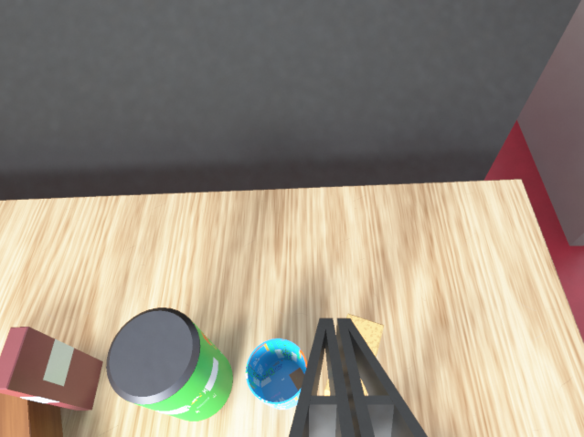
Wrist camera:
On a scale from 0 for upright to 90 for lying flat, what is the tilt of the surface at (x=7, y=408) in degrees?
90
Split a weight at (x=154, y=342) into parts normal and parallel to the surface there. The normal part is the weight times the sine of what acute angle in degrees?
90
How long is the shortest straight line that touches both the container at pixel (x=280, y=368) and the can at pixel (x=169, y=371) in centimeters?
2
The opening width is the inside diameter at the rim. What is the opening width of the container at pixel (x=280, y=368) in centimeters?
5
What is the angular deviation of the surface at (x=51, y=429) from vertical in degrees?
0
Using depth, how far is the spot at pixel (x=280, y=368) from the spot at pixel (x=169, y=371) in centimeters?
14
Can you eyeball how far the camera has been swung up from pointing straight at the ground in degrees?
32
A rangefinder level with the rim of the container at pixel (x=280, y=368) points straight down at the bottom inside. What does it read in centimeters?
6
